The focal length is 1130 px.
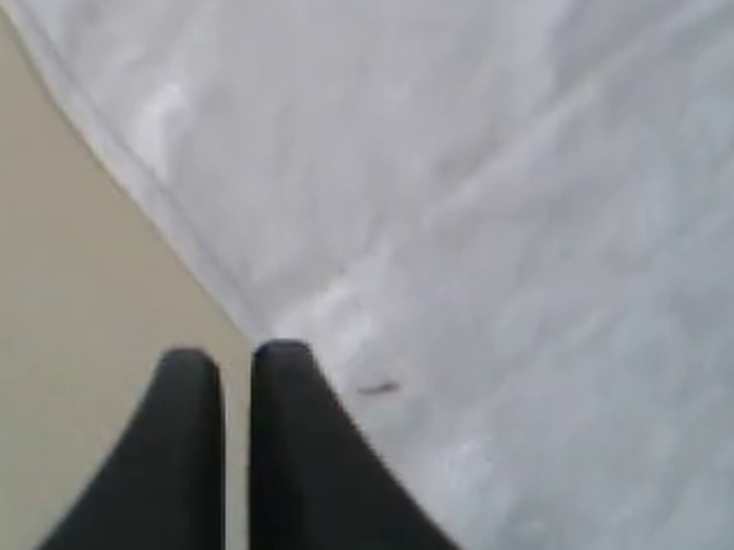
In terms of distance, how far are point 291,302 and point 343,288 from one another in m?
0.01

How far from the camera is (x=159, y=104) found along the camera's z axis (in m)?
0.28

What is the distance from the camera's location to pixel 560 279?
248 mm

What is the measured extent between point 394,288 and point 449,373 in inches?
0.86

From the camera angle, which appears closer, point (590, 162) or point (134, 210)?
point (590, 162)

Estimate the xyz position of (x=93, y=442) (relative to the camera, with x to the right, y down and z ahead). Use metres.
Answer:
(-0.070, 0.043, 0.291)

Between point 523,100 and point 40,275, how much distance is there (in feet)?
0.44

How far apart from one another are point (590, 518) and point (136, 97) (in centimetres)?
14.4

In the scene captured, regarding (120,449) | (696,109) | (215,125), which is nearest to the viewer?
(120,449)

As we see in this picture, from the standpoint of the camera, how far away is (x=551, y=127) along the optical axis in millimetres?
248

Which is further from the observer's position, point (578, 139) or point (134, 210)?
point (134, 210)

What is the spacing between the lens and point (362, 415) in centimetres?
26.4

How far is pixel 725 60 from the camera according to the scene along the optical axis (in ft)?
0.77

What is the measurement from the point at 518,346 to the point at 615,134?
0.05 meters

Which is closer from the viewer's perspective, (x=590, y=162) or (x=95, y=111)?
(x=590, y=162)

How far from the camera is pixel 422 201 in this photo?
0.26 meters

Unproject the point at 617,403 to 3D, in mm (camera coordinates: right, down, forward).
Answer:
(50, 25, 245)

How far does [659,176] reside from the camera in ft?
0.79

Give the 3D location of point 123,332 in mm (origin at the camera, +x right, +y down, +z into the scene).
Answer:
(-62, 15, 287)

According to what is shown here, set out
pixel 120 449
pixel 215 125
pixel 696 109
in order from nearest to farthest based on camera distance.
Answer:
pixel 120 449, pixel 696 109, pixel 215 125

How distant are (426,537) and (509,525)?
0.567 ft

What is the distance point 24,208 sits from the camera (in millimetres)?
299

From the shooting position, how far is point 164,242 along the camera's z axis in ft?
0.93
